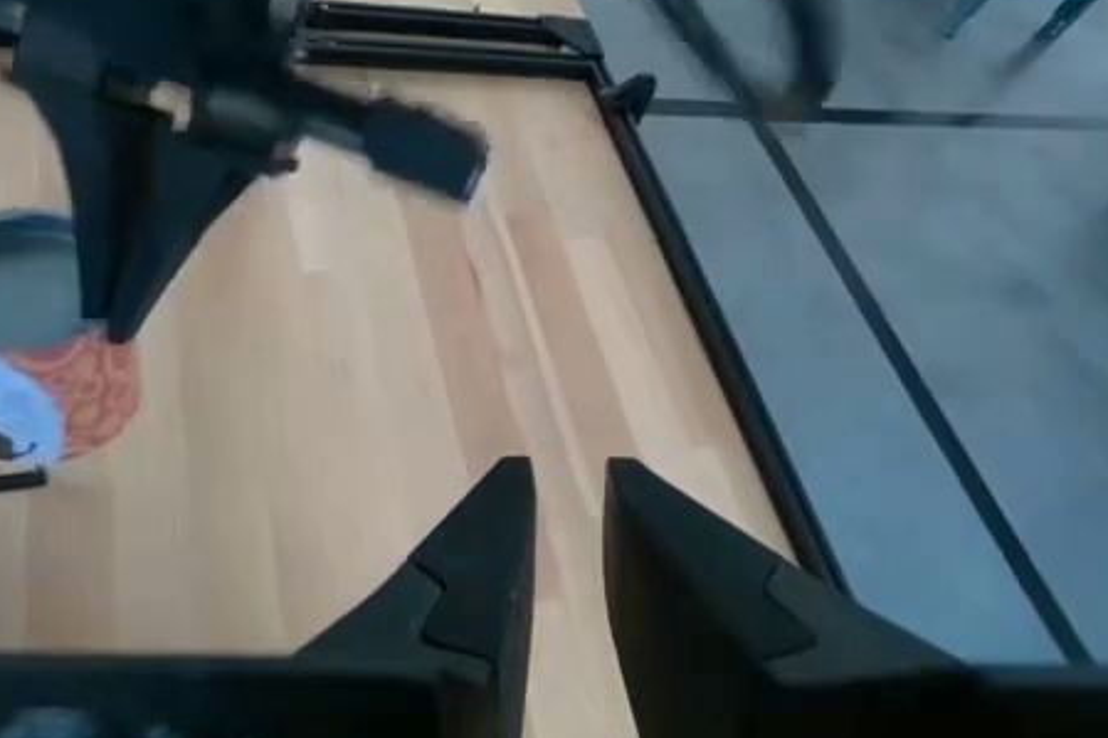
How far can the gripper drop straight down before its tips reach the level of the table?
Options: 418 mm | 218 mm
418 mm
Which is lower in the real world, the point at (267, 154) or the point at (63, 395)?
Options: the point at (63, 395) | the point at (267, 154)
the point at (63, 395)
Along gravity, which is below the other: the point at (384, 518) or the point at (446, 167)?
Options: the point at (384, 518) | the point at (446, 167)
the point at (384, 518)
